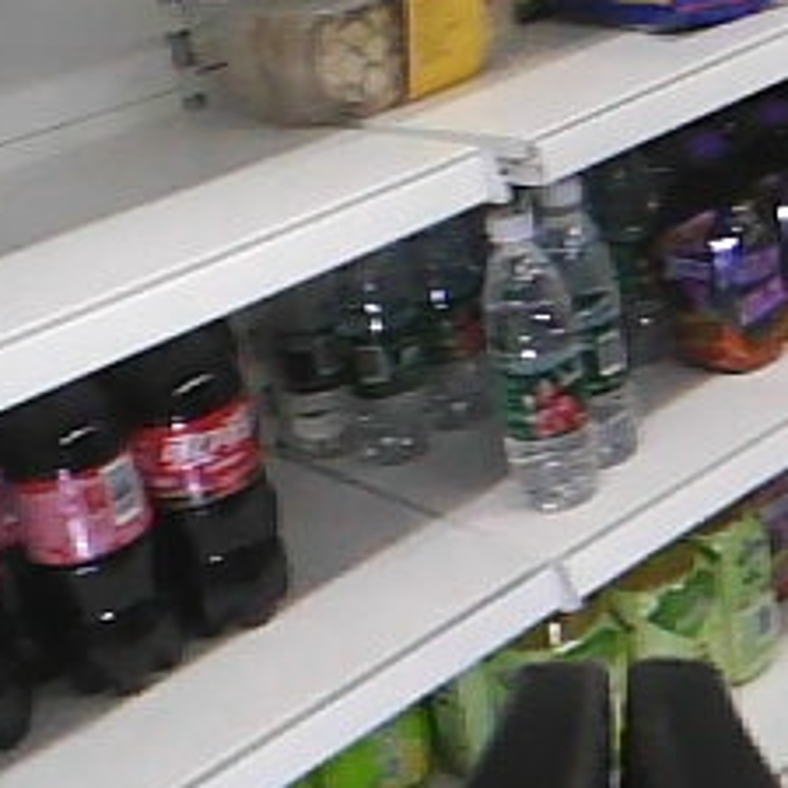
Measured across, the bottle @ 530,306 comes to 5.8cm.
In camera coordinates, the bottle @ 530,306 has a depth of 108.4cm.
